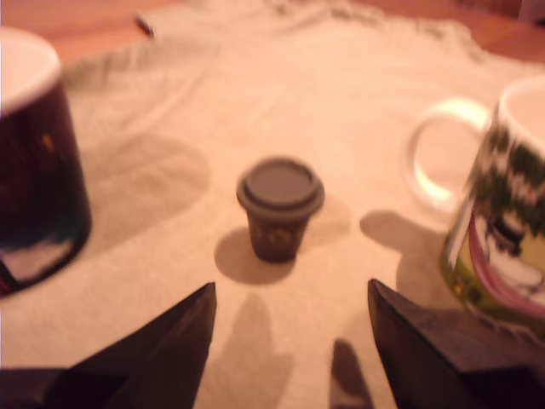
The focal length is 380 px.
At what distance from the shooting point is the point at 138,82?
0.29 meters

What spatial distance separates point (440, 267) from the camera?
177 millimetres

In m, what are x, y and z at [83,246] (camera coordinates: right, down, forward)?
(-0.085, 0.017, 0.170)

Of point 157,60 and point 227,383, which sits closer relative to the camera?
point 227,383

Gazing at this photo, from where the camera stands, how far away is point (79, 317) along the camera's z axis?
14.5 centimetres

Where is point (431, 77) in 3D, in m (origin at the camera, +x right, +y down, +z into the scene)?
(0.136, -0.113, 0.337)

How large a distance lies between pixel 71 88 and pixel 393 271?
24.5 cm

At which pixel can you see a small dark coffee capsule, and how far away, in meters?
(279, 207), 0.146 meters

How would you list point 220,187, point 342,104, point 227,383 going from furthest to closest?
point 342,104
point 220,187
point 227,383

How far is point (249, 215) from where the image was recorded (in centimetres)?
15.4

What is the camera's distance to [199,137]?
0.798ft

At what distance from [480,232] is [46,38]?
1.262ft

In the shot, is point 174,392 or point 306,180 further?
point 306,180

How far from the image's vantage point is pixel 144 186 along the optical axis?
20.5cm

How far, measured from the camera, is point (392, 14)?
1.598ft

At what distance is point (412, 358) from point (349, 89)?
258 millimetres

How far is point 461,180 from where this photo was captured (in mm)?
231

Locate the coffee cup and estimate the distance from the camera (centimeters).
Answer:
[502,231], 13.3 centimeters

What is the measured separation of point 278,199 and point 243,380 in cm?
6.5
